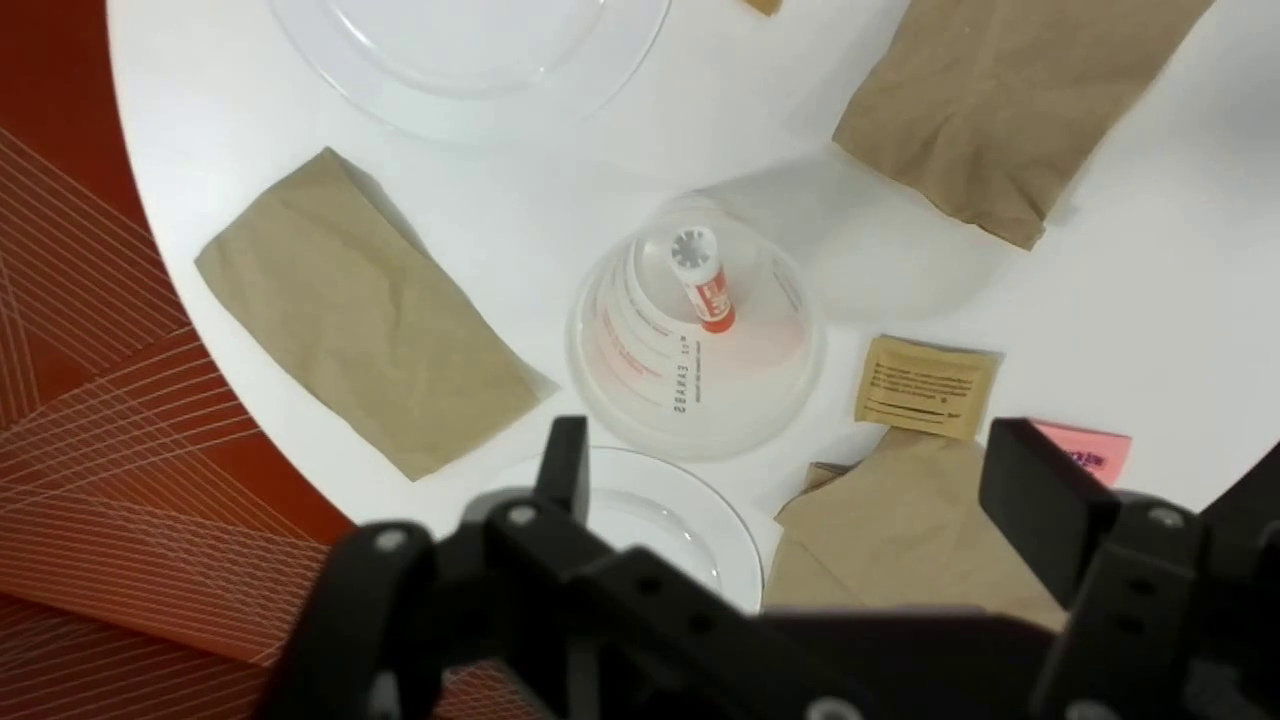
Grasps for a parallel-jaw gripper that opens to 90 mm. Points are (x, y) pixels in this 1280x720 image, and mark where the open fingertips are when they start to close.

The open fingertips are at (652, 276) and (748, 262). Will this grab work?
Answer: Yes

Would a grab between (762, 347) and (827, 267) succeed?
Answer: No

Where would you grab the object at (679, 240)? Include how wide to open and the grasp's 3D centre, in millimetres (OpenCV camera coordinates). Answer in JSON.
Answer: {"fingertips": [[632, 295], [775, 273]], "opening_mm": 56, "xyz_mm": [22, -31, 287]}

